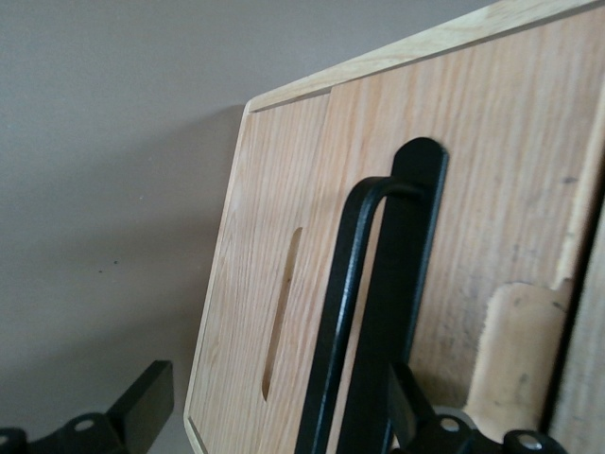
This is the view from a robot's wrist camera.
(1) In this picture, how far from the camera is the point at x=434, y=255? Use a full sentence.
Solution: Looking through the camera, the point at x=434, y=255 is about 14.7 centimeters away.
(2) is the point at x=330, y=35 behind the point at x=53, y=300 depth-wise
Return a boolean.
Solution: true
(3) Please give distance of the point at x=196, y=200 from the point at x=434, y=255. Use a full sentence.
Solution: The segment joining the point at x=196, y=200 and the point at x=434, y=255 has a length of 25.4 centimeters.
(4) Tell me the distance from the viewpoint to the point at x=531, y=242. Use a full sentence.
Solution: The camera is separated from the point at x=531, y=242 by 11.8 centimeters.
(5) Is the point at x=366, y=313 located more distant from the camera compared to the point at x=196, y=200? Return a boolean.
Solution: false
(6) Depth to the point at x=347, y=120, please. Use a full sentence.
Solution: Seen from the camera, the point at x=347, y=120 lies at a depth of 20.5 centimeters.
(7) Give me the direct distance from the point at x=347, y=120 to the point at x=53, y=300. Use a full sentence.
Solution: In the real scene, the point at x=347, y=120 and the point at x=53, y=300 are separated by 27.4 centimeters, point to point.
